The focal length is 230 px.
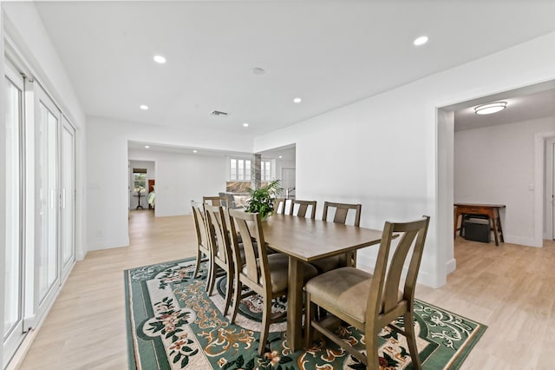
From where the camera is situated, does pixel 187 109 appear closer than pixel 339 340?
No

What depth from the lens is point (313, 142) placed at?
14.1 ft

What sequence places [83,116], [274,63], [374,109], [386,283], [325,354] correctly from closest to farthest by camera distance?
[386,283] < [325,354] < [274,63] < [374,109] < [83,116]

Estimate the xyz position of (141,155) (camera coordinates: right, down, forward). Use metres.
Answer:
(-4.77, -1.02, 7.91)

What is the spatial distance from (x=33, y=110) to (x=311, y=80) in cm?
272

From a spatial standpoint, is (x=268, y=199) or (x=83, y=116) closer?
(x=268, y=199)

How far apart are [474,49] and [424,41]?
0.59m

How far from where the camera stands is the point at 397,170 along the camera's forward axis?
3.01m

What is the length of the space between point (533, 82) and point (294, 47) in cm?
216

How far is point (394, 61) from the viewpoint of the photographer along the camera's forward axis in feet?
7.72

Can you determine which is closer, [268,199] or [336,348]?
[336,348]

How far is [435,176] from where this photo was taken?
2627 millimetres

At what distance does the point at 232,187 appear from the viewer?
9.07 metres

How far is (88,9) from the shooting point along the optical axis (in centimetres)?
165

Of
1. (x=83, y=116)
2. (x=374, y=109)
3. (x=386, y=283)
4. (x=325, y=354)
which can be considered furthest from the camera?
(x=83, y=116)

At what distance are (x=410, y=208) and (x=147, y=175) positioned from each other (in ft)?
37.4

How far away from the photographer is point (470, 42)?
6.75ft

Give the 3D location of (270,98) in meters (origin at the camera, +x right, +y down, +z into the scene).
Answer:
(-0.10, -1.31, 3.43)

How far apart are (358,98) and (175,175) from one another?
7185mm

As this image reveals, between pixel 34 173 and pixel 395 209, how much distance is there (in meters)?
3.80

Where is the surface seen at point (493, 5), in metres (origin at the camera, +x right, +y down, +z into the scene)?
(1.56, -1.29, 1.63)

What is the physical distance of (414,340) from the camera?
4.68 ft

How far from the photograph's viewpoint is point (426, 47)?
2.12 meters
